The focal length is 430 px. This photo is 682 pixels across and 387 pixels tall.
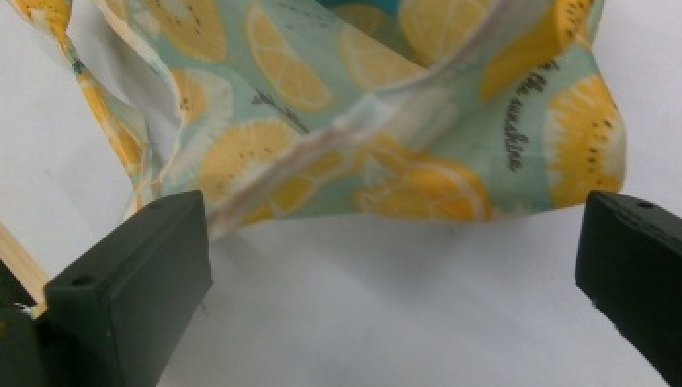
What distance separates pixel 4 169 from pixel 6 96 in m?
0.05

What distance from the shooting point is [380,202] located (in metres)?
0.13

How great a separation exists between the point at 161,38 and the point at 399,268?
0.14 meters

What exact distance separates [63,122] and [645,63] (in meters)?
0.32

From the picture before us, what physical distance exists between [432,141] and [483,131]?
0.01m

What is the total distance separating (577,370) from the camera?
0.572 feet

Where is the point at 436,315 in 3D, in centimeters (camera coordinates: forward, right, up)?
(18.9, 4.3, -5.4)

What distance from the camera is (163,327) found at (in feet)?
0.24

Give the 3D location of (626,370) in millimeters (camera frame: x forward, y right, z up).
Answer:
(171, 117, -73)

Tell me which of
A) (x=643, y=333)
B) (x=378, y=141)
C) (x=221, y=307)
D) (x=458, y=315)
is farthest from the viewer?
(x=221, y=307)

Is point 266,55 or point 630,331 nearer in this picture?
point 630,331

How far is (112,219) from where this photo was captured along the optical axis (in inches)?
9.03

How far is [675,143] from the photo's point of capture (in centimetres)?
18.9

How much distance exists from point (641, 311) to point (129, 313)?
8.7 cm

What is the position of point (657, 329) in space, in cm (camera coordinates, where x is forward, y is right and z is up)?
(7.3, 5.6, -2.4)

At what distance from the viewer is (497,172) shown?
0.11 m

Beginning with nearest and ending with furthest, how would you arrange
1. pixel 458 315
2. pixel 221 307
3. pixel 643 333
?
1. pixel 643 333
2. pixel 458 315
3. pixel 221 307

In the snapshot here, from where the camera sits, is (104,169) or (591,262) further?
(104,169)

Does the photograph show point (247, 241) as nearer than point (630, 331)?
No

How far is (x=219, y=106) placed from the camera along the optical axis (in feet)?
0.51

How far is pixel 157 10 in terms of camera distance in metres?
0.16

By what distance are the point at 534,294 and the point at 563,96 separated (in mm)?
106

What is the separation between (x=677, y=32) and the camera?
0.657ft
